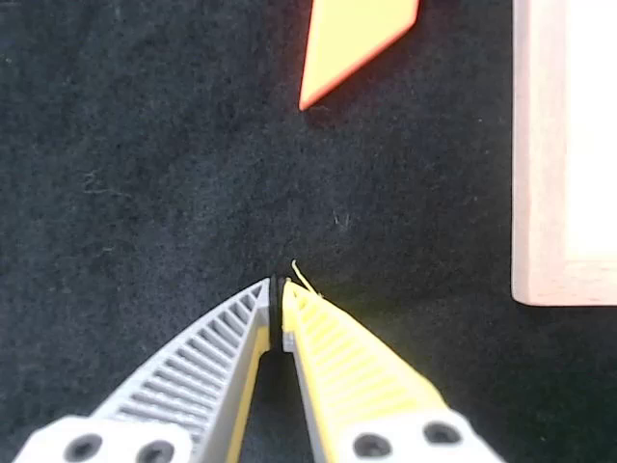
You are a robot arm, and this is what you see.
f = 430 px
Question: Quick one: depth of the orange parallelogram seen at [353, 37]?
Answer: ~11.5 cm

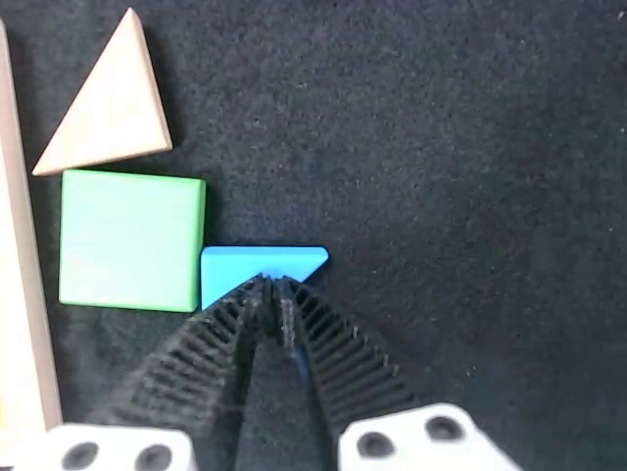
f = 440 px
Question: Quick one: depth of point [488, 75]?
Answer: ~12.8 cm

